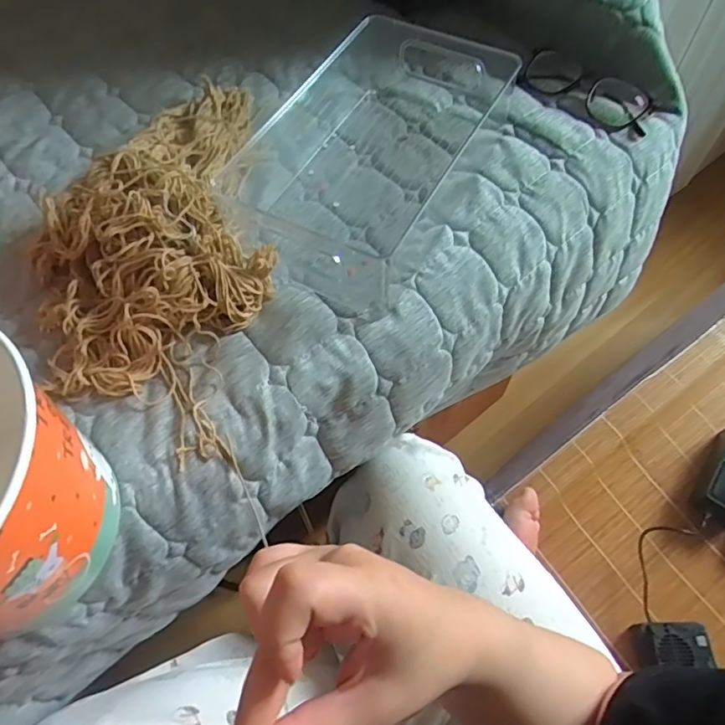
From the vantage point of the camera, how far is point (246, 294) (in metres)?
0.423

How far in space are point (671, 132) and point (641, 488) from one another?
0.431 meters

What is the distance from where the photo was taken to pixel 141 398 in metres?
0.392

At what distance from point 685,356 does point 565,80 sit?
43.3cm

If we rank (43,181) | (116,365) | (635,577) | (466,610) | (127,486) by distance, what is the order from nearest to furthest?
1. (466,610)
2. (127,486)
3. (116,365)
4. (43,181)
5. (635,577)

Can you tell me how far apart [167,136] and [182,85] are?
0.110 metres

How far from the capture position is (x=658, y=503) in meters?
0.704

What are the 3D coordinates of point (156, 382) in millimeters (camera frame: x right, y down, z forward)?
(-151, 14, 401)

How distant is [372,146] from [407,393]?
0.789ft

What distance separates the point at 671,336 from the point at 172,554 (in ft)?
2.276

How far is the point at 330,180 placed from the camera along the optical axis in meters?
0.499

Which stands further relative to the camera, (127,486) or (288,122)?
(288,122)

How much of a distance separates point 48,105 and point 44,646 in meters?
0.495

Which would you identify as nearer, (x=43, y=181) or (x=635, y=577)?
(x=43, y=181)

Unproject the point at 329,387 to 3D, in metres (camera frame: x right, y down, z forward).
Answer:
(-0.025, 0.019, 0.412)

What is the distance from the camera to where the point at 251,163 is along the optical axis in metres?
0.507

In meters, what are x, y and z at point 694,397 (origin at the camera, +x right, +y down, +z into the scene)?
(0.481, 0.050, 0.797)

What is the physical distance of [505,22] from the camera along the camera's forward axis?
568 mm

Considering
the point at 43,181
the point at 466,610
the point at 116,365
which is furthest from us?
the point at 43,181

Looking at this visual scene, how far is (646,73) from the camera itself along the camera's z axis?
1.753ft

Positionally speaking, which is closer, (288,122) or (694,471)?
(288,122)

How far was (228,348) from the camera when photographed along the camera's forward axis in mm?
412

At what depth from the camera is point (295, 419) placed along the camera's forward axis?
0.405 m
